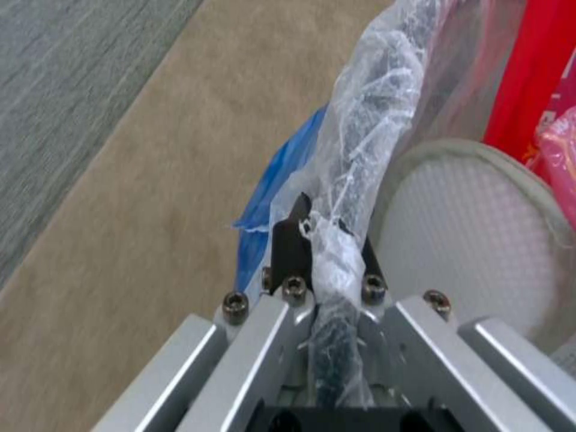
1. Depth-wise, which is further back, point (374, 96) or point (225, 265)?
point (225, 265)
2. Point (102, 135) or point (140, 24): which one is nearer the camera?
point (102, 135)
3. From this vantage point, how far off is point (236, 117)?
55.3 centimetres
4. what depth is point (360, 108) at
11.2 centimetres
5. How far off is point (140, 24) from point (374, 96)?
64.9 centimetres
